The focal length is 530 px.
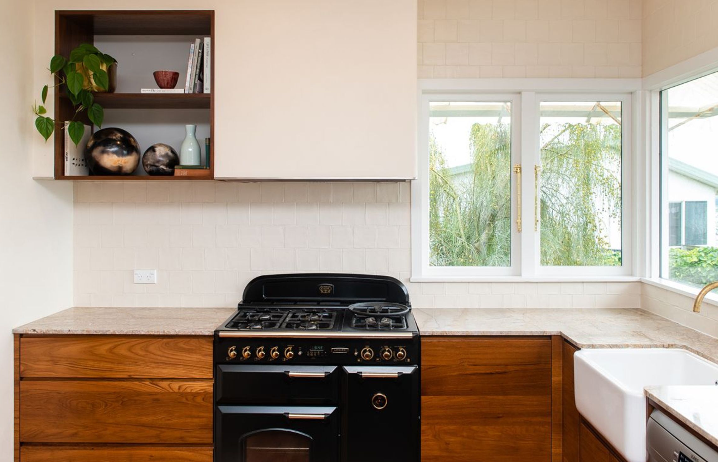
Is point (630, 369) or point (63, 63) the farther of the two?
point (63, 63)

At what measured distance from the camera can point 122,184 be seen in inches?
120

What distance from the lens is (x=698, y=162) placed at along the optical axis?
245cm

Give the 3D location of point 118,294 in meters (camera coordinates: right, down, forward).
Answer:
(-1.35, 0.35, 3.08)

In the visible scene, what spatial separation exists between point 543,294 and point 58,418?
2.51 metres

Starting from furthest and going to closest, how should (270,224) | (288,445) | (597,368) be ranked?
(270,224)
(288,445)
(597,368)

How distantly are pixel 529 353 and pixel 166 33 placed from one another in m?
2.55

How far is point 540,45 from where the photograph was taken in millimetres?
2890

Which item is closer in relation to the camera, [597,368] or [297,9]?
[597,368]

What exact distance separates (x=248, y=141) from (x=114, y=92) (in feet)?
2.66

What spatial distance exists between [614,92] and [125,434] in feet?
10.1

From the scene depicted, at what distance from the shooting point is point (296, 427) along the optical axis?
7.76 feet

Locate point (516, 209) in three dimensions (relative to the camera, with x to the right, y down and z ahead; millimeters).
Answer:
(917, -127, 2991)

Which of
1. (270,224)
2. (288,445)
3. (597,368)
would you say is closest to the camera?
(597,368)

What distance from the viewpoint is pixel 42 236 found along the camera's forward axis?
9.21 ft

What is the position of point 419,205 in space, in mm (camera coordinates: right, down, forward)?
(349, -149, 2983)

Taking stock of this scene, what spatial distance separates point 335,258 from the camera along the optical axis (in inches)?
118

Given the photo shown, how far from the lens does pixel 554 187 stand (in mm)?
2990

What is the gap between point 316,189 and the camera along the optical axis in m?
2.99

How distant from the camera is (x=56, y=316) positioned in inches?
112

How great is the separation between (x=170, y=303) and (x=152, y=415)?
2.35 feet

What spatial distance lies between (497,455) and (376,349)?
0.75 meters
